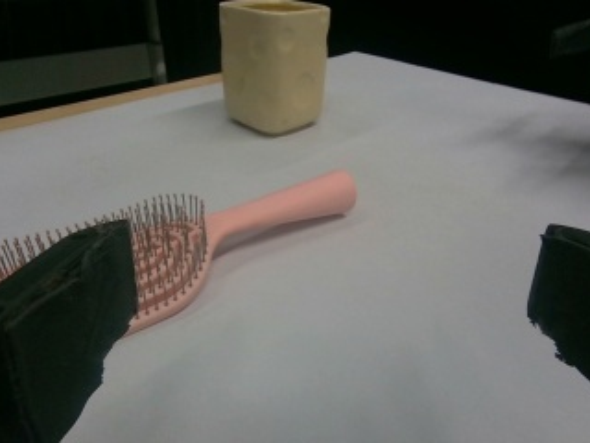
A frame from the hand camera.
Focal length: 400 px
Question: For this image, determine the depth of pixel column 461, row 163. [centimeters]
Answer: 36.3 cm

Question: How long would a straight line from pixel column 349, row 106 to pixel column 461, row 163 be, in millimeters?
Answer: 168 mm

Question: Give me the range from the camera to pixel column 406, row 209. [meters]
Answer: 0.295 m

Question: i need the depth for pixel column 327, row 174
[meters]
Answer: 0.273 m

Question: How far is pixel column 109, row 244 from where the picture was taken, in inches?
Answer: 3.0 in

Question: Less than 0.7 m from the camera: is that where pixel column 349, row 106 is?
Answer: Yes

